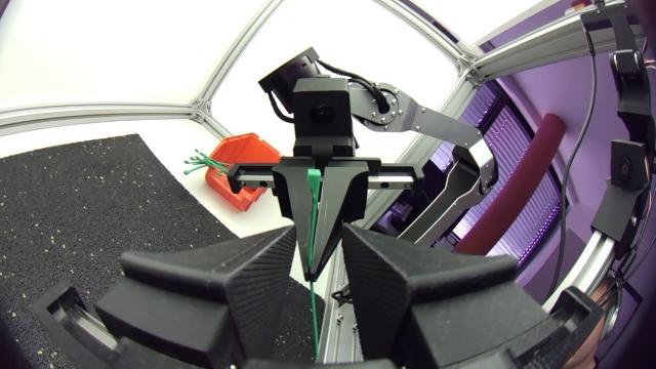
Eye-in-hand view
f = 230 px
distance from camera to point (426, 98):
709 mm
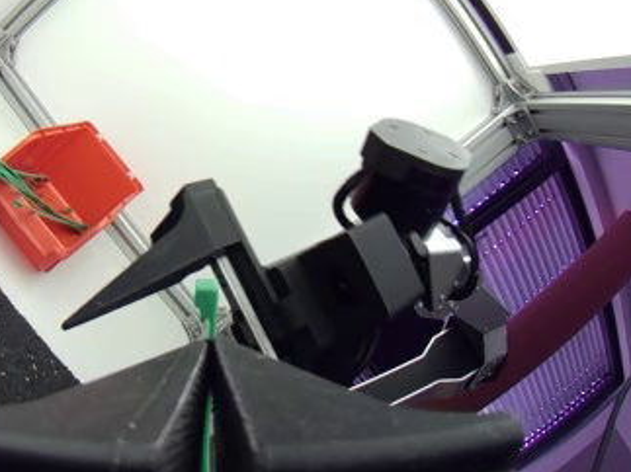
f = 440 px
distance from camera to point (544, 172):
2570 mm
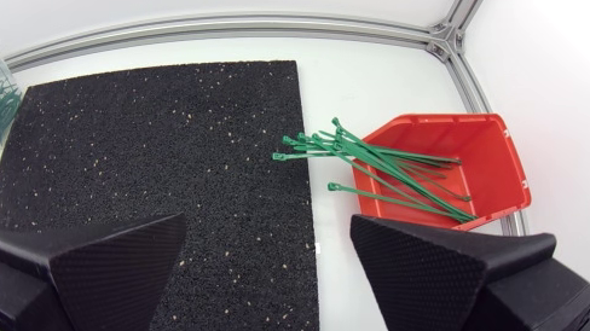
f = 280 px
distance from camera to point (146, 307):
70 mm
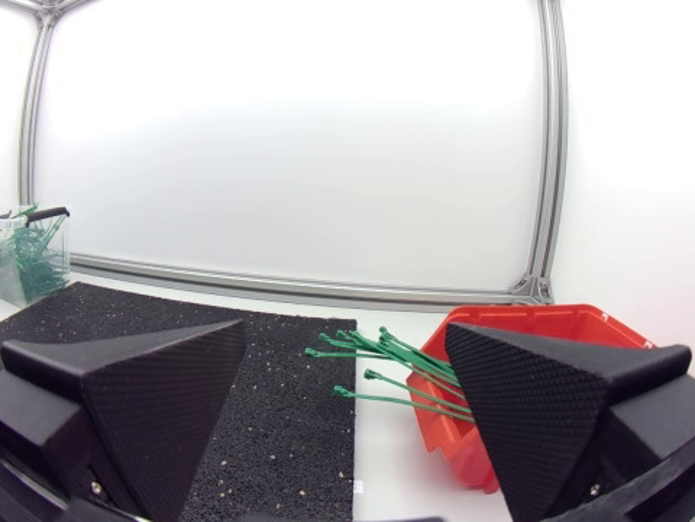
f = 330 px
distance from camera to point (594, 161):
434 mm
